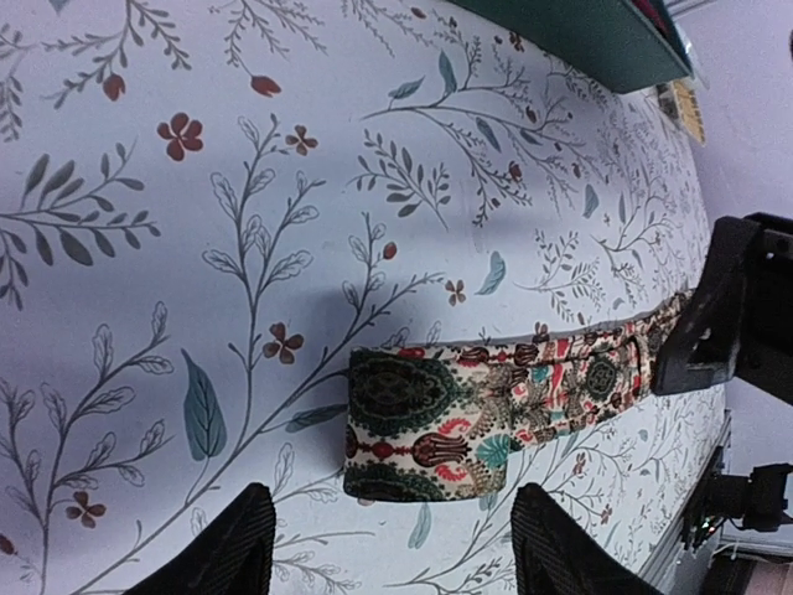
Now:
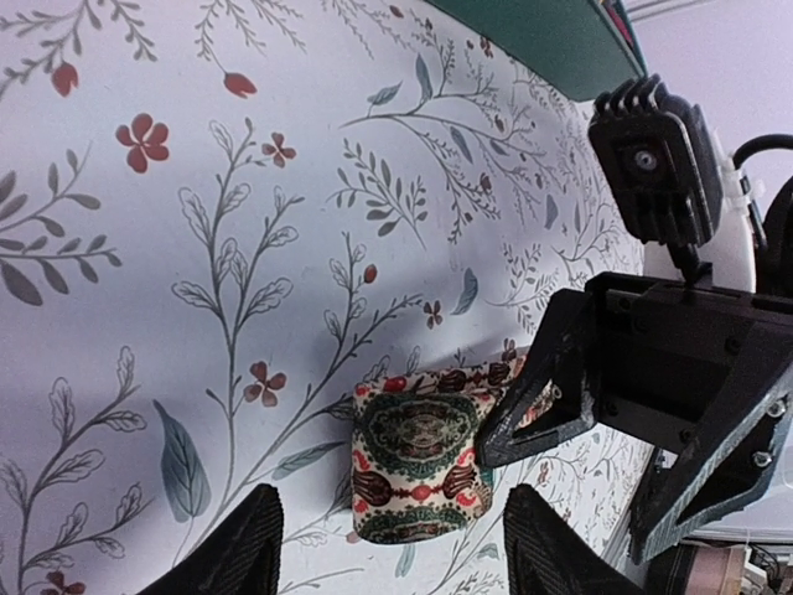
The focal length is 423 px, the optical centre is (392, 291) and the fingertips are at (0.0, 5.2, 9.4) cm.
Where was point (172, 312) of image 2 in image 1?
[202, 276]
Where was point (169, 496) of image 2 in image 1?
[188, 435]
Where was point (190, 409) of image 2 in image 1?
[213, 359]
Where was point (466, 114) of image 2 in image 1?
[494, 106]
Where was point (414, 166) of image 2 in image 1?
[437, 154]
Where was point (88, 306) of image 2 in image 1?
[130, 267]
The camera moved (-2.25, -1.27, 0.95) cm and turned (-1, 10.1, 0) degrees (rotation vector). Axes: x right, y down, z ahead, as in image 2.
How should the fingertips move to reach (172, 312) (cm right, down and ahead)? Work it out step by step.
Same point in image 1: (202, 276)
Lens distortion: large, but it mostly cancels out here
With the camera's turn undone = (202, 276) rotated by (1, -10.1, 0) degrees = (103, 267)
Parallax in x = 103 − 172 = -69 px
Pixels from centre = 103 − 392 = -289 px
Depth = (focal length × move right − pixels from centre × move ahead) ÷ parallax = (423 × (-2.25) − (-289) × 0.95) ÷ (-69) = (-951.75 − (-274.55)) ÷ (-69) = -677.2 ÷ (-69) = 9.8 cm
Right of the camera ≈ -5.6 cm
Down from the camera ≈ 0.5 cm
Offset = (right, down, depth) − fingertips = (-5.6, 0.5, 9.8) − (0.0, 5.2, 9.4) = (-5.6, -4.7, 0.4) cm
If I closed now, would that point be between the fingertips? no
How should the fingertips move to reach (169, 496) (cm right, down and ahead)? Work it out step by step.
Same point in image 1: (188, 435)
Lens distortion: too large to triangulate
Estimated depth ≈ 9.5 cm
Right of the camera ≈ -6.1 cm
Down from the camera ≈ 5.6 cm
Offset = (right, down, depth) − fingertips = (-6.1, 5.6, 9.5) − (0.0, 5.2, 9.4) = (-6.1, 0.4, 0.1) cm
If I closed now, would that point be between the fingertips? no
